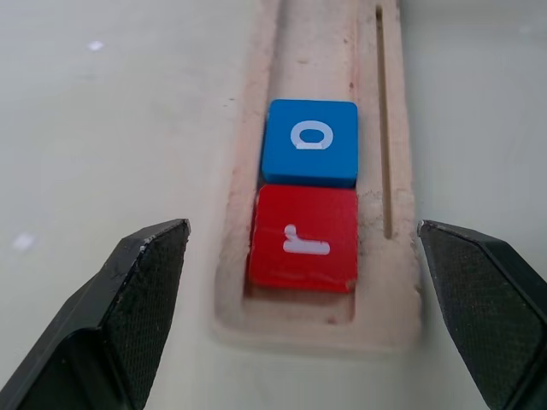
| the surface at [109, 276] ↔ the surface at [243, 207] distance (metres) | 0.05 |
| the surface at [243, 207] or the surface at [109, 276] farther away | surface at [243, 207] |
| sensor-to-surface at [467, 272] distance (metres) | 0.08 |
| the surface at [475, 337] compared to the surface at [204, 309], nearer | surface at [475, 337] |
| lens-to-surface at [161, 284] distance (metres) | 0.08 |
